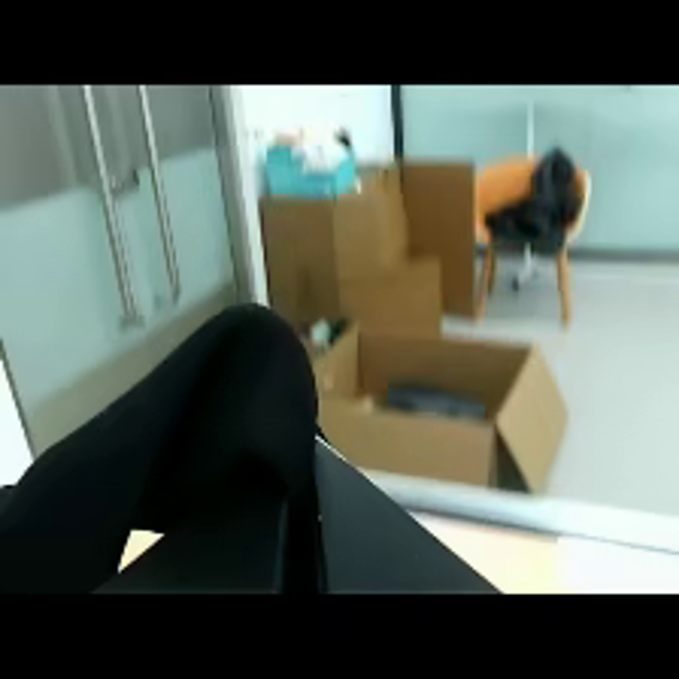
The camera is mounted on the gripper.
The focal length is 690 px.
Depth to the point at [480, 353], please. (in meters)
around 1.67 m
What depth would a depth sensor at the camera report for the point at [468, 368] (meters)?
around 1.70 m
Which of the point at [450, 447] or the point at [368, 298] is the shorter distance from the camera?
the point at [450, 447]
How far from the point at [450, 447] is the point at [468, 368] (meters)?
around 0.34 m
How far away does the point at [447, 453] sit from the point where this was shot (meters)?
around 1.43 m
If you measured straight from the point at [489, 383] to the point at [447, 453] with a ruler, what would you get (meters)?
around 0.33 m
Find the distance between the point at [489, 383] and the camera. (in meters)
around 1.67 m
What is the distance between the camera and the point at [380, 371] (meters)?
around 1.83 m
